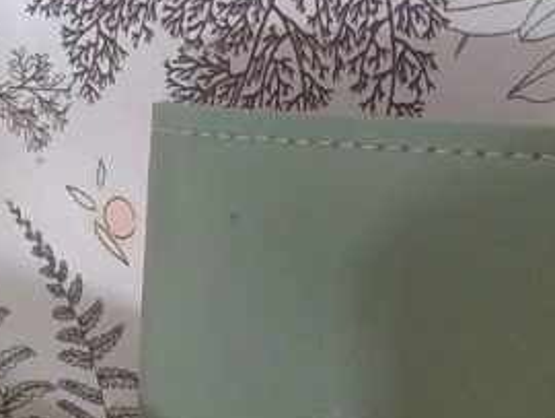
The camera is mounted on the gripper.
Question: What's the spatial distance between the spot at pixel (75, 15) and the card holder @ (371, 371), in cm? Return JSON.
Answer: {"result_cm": 8.6}

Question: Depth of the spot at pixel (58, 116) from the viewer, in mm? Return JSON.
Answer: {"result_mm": 148}

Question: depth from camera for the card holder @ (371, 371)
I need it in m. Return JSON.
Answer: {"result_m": 0.092}

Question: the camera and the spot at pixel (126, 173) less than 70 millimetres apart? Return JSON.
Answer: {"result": false}

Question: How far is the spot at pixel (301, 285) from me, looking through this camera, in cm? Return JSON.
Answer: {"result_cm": 9.7}

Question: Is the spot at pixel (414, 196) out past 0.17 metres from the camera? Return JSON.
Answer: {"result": false}

